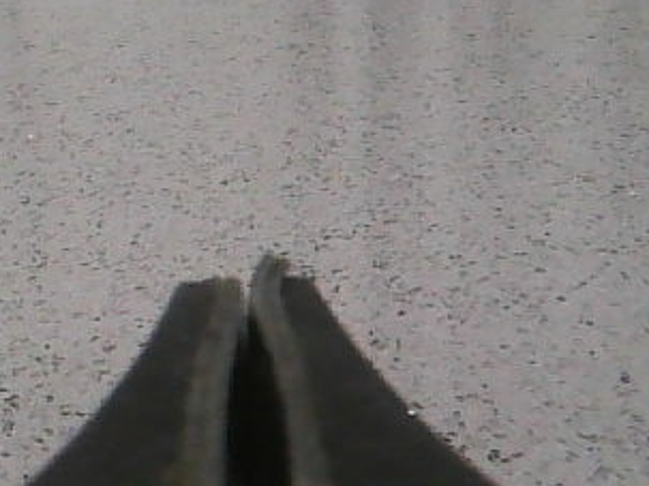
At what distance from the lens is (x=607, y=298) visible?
0.278m

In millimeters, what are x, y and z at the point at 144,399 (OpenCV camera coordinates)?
(-15, 13, 91)

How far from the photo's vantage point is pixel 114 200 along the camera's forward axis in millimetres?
332

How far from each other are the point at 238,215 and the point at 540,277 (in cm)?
9.1

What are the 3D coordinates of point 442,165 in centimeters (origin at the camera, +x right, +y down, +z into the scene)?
(3.8, -2.5, 34.4)

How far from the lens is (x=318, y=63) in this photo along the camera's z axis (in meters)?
0.430

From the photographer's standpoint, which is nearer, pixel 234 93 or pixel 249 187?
pixel 249 187

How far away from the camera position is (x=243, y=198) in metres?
0.331

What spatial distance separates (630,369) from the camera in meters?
0.253

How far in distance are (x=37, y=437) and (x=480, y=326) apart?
109 millimetres

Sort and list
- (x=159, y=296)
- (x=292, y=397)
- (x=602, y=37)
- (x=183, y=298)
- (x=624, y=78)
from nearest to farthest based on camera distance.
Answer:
1. (x=292, y=397)
2. (x=183, y=298)
3. (x=159, y=296)
4. (x=624, y=78)
5. (x=602, y=37)

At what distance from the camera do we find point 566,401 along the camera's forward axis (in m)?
0.245

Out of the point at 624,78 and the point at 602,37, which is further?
the point at 602,37

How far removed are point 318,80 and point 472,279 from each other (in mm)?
150

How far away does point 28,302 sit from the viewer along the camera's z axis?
0.284 metres

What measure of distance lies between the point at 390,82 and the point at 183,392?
1.073 feet

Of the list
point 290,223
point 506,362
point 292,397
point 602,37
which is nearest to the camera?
point 292,397

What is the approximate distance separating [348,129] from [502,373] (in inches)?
5.54

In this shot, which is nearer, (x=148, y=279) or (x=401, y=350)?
(x=401, y=350)

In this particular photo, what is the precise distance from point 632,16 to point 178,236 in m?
0.252

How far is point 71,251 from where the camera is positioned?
30.6 centimetres

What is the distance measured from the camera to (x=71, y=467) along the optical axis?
7.9cm

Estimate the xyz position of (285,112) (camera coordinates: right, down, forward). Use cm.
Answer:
(-1.4, -4.8, 38.6)
